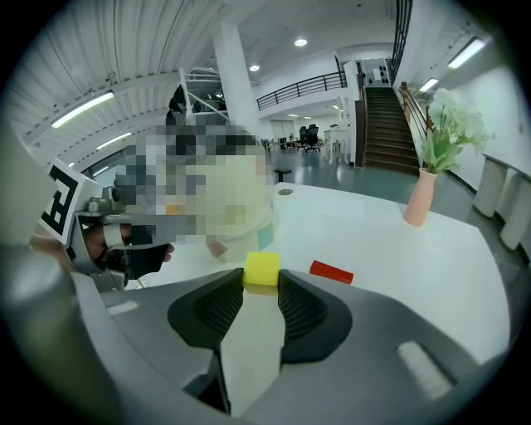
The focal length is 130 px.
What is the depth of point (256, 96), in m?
5.194
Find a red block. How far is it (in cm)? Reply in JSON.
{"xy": [332, 271], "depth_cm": 14.7}
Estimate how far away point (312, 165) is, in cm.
277.4
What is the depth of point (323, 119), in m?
4.224
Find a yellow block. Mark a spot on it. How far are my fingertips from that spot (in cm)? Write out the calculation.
Where the fingertips would meet: at (256, 267), depth ≈ 10.7 cm
Yellow block: at (262, 268), depth ≈ 9.7 cm
Forward = object depth - fingertip depth = 9.7 - 10.7 = -1.0 cm
Right of the fingertips ≈ 0.6 cm
Down from the fingertips ≈ -0.4 cm
Total distance = √(forward² + right² + down²) = √((-1.0)² + 0.6² + (-0.4)²) = 1.2 cm
